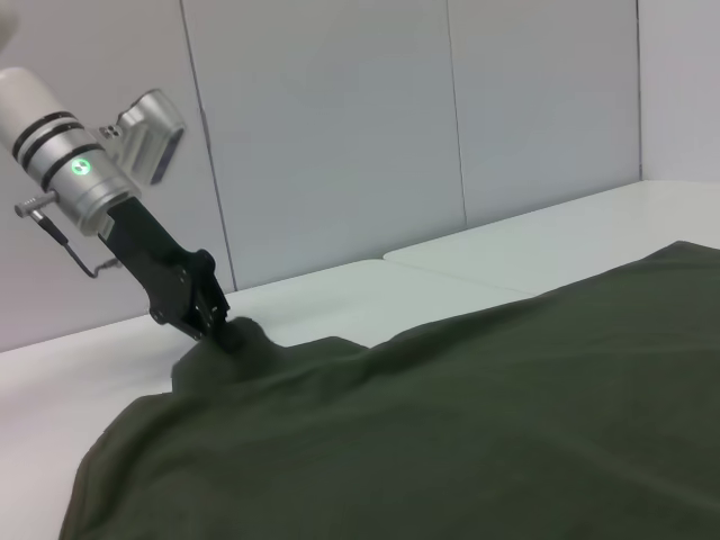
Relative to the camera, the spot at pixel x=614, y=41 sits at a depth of 117.1 cm.
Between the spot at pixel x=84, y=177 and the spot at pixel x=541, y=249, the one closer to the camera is the spot at pixel x=84, y=177.
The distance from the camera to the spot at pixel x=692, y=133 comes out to 115.9 cm.
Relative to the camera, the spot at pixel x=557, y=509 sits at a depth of 34.5 cm.
